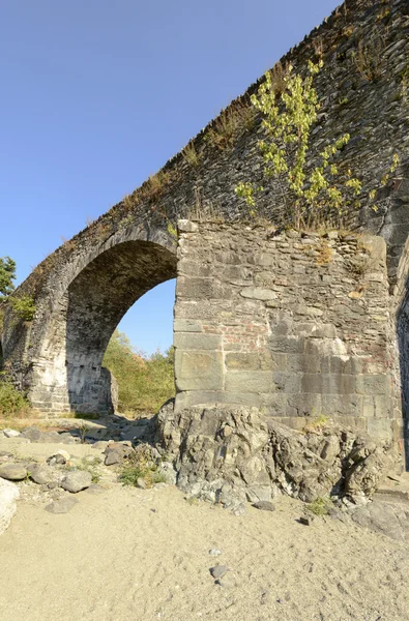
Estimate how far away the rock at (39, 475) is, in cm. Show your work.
Opposite edges: (28, 474), (53, 474)
Actual size ≈ 24.4 cm
Apparent size = 53 - 28 = 25 px
Focal length ≈ 390 px
Distance = focal length * actual size / apparent size = 390 * 24.4 / 25 = 380.6 cm
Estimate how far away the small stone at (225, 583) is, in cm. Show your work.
Opposite edges: (215, 580), (235, 585)
Actual size ≈ 12.7 cm
Apparent size = sqrt((235 - 215)^2 + (585 - 580)^2) = 21 px
Distance = focal length * actual size / apparent size = 390 * 12.7 / 21 = 235.9 cm
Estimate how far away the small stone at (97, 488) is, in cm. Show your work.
Opposite edges: (86, 488), (106, 488)
Actual size ≈ 18.7 cm
Apparent size = 106 - 86 = 20 px
Distance = focal length * actual size / apparent size = 390 * 18.7 / 20 = 364.6 cm
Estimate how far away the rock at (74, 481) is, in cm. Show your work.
Opposite edges: (61, 481), (91, 481)
Actual size ≈ 29.1 cm
Apparent size = 91 - 61 = 30 px
Distance = focal length * actual size / apparent size = 390 * 29.1 / 30 = 378.3 cm
